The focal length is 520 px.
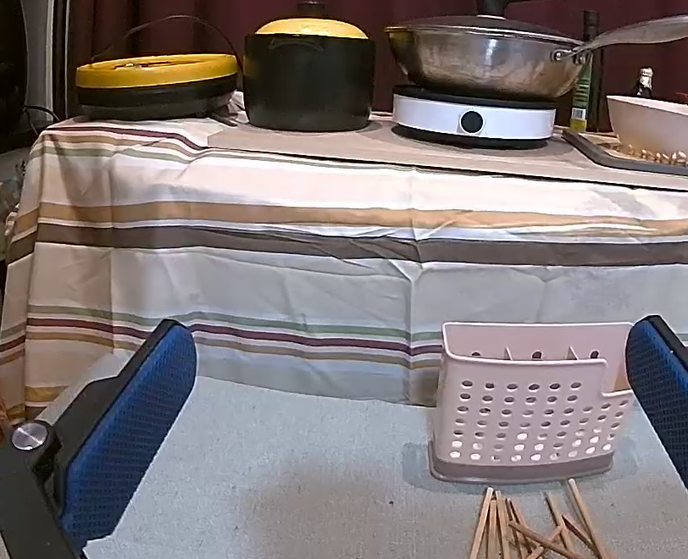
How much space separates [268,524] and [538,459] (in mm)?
254

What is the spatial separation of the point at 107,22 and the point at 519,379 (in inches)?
44.81

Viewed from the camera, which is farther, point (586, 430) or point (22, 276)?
point (22, 276)

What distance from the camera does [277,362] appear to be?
72.2 centimetres

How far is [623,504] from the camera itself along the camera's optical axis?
42.1 cm

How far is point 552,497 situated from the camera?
0.445 metres

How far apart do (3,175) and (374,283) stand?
2.581ft

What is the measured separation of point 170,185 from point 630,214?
589mm

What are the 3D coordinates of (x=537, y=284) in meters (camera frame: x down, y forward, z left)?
(0.010, 0.603, -0.232)

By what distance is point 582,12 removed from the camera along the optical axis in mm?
902

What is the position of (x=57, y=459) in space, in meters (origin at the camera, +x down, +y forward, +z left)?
(0.033, 0.078, 0.050)

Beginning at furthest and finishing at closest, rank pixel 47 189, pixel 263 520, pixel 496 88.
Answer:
pixel 47 189
pixel 496 88
pixel 263 520

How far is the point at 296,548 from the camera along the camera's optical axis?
0.403 m

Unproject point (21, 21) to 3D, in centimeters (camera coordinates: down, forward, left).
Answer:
(-46.2, 80.2, 66.5)

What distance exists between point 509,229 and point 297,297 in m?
0.279

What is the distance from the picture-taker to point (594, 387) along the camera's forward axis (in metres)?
0.417

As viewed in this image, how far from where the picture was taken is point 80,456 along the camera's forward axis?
0.260 feet

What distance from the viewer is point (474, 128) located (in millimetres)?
659

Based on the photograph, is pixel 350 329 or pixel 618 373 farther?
pixel 350 329

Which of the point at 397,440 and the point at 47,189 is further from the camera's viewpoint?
the point at 47,189

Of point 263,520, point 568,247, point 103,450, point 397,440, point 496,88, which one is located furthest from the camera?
point 496,88

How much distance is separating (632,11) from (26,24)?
132.5 cm

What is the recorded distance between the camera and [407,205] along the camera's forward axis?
0.610m
